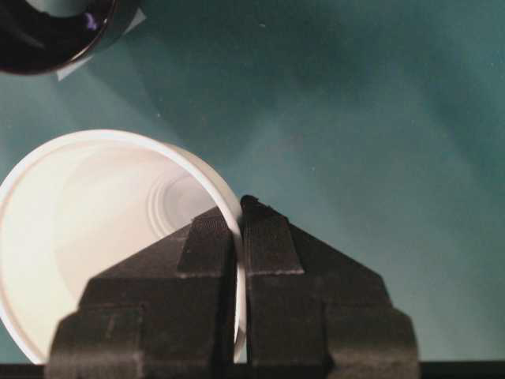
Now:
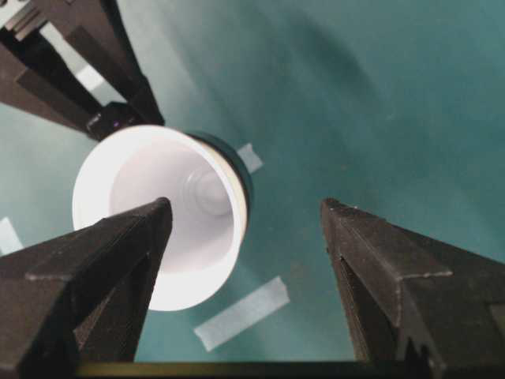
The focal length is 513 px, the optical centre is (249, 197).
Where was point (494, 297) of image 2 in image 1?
on the gripper
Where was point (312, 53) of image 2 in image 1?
out of view
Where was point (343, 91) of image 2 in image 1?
out of view
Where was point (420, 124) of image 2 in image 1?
out of view
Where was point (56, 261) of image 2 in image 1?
on the gripper
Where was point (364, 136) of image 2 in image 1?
out of view
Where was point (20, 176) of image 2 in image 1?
out of view
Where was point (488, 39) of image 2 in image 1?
out of view
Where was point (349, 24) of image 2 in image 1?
out of view
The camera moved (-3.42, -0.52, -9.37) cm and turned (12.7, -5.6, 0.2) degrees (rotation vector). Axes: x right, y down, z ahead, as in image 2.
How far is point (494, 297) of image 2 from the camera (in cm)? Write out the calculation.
In image 1: it moves with the camera, so can't triangulate
Estimated depth ≈ 8.1 cm
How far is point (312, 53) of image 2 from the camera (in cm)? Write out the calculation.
In image 1: out of view, so can't triangulate
Estimated depth ≈ 34.7 cm
